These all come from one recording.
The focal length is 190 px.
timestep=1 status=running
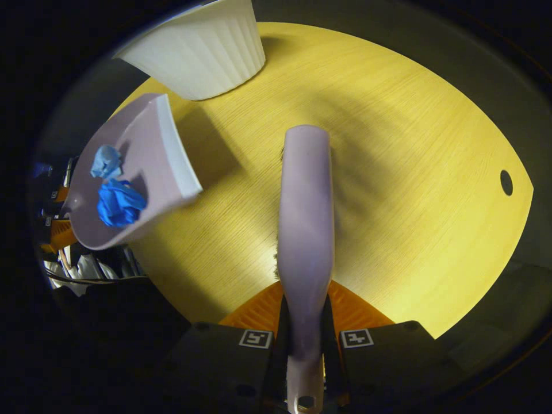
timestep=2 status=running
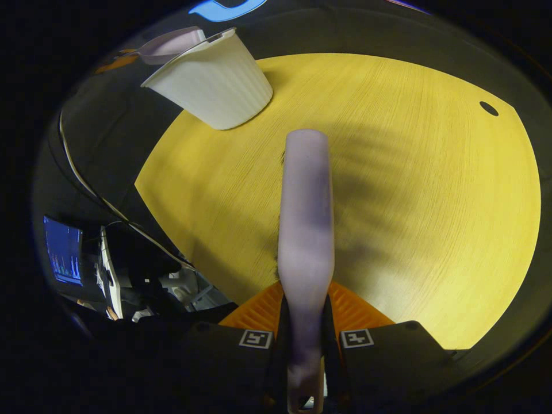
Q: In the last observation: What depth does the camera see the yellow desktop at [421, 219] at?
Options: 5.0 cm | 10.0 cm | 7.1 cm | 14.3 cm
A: 14.3 cm
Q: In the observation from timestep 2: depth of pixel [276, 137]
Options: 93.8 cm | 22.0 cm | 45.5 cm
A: 22.0 cm
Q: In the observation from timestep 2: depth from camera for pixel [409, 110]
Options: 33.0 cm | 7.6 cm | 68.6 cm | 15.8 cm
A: 15.8 cm
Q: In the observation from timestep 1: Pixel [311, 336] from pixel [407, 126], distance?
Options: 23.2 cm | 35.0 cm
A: 23.2 cm
